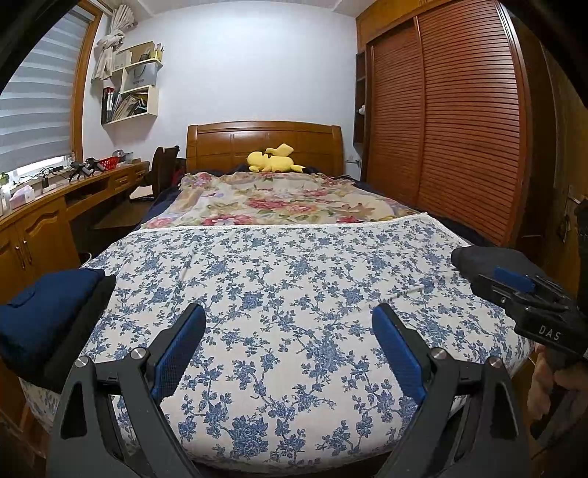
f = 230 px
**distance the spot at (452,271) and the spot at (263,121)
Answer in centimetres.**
191.8 cm.

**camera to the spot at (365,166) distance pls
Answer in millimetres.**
1795 mm.

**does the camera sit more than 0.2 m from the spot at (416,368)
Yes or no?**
No.

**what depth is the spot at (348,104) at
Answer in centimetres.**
190.8 cm.

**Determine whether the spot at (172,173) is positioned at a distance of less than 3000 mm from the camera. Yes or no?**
Yes.

